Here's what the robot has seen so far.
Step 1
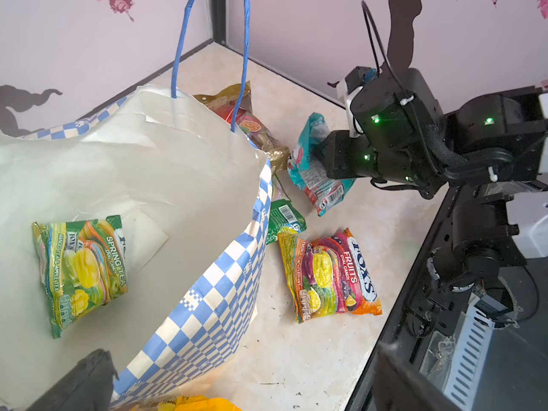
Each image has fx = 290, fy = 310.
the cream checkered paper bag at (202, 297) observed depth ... 0.196 meters
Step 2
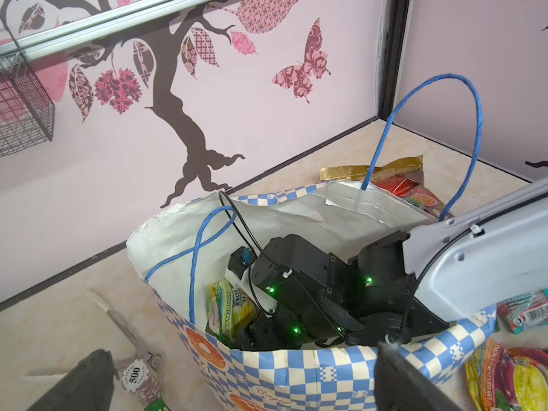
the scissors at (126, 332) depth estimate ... 0.489 meters
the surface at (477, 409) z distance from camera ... 0.396 meters
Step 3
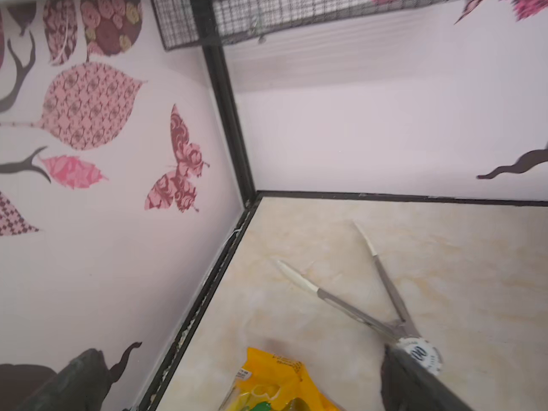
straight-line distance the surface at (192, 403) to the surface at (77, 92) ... 0.381 meters
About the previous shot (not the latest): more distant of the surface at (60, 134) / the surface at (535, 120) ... the surface at (535, 120)
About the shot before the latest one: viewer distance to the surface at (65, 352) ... 0.480 meters
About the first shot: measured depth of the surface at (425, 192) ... 0.357 meters
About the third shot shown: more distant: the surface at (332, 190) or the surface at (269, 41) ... the surface at (332, 190)
